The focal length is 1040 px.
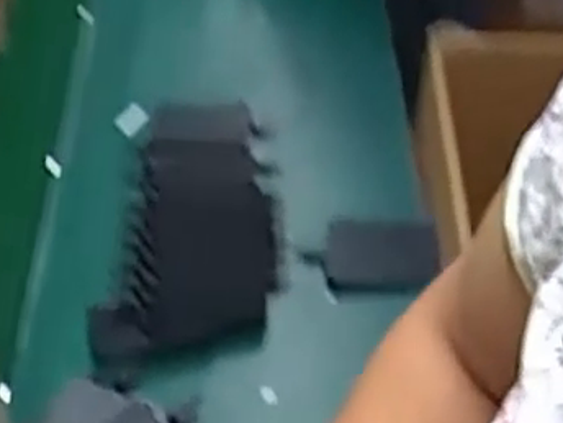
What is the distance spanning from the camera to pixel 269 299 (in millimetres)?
871

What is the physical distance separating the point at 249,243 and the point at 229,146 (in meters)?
0.136

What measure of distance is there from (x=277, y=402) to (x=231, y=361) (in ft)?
0.174

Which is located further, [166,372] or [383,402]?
[166,372]

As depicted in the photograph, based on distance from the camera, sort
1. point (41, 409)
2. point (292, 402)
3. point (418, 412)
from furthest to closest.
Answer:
point (41, 409), point (292, 402), point (418, 412)

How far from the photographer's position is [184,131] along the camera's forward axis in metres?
1.005

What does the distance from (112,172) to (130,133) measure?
8.1 centimetres

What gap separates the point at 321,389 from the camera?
80.9 cm

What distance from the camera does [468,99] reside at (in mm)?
1069

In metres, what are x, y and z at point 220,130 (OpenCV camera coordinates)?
(-0.060, -0.079, 1.023)

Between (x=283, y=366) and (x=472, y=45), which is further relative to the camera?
(x=472, y=45)

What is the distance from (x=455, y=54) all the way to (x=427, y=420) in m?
0.667

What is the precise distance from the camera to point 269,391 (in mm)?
799

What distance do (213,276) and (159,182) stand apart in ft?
0.449

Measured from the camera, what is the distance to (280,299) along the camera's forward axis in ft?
2.862

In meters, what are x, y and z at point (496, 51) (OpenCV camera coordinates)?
(0.216, -0.161, 1.066)

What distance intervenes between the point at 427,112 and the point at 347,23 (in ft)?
1.495

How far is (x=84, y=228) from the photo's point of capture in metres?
0.979

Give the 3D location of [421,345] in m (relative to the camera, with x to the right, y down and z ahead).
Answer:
(0.060, 0.057, 0.449)

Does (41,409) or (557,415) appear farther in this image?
(41,409)

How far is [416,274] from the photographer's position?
879mm

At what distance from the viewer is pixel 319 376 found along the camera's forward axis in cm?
81.6

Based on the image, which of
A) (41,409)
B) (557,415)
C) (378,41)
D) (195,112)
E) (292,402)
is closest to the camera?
(557,415)
